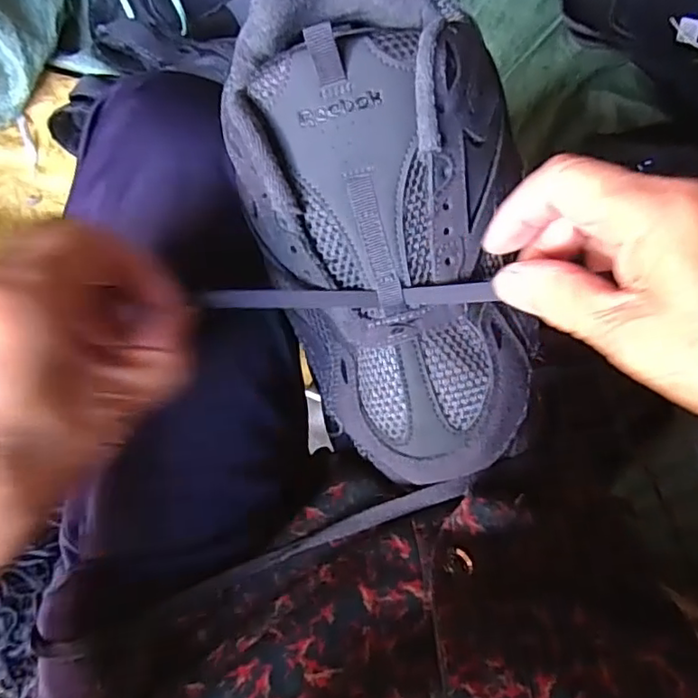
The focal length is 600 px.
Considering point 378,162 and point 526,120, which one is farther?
point 526,120

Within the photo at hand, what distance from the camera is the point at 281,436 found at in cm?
34.3

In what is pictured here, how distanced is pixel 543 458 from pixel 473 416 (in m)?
0.073

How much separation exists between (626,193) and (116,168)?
0.240 m

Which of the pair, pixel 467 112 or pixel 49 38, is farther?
pixel 49 38

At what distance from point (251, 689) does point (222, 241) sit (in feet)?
0.627

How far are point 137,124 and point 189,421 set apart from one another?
15.0cm

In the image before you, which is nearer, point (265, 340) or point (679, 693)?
point (679, 693)

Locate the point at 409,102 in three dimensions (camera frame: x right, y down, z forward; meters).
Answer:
(0.025, -0.099, 0.237)

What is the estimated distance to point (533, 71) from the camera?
2.566 ft

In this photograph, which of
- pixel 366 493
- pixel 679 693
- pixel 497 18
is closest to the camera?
pixel 679 693

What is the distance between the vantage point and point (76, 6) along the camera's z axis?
0.697 meters

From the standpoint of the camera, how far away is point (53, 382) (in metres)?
0.196

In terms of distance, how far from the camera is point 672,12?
707 millimetres

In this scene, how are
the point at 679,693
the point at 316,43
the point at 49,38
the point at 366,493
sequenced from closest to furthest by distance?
the point at 679,693 < the point at 316,43 < the point at 366,493 < the point at 49,38

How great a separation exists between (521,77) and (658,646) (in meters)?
0.748

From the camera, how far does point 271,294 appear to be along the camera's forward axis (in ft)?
0.856

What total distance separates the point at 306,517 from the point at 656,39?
0.750 m

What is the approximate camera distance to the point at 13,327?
18.7 cm

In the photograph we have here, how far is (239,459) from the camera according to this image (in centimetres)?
33.1

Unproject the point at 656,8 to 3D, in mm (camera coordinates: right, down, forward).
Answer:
(380, -420, 709)

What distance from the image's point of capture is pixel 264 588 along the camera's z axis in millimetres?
305

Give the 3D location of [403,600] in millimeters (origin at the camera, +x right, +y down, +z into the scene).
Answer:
(23, 103, 249)
